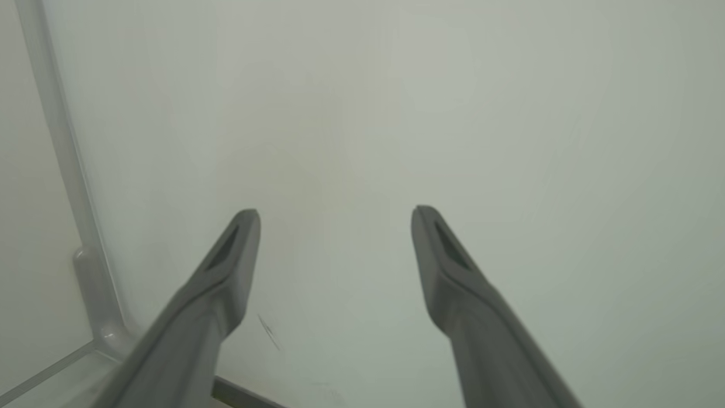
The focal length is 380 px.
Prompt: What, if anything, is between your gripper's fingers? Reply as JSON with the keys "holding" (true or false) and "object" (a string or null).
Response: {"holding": false, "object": null}

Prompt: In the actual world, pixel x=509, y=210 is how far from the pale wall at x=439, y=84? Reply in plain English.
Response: I'd say 11.2cm.

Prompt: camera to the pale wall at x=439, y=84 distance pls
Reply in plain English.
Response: Estimated at 30.7cm.

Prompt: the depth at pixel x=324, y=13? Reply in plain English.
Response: Roughly 32.7cm.

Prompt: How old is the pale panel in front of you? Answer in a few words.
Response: Can't tell from the photo.

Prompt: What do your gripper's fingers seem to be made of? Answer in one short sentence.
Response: They look like they're made of grey plastic.

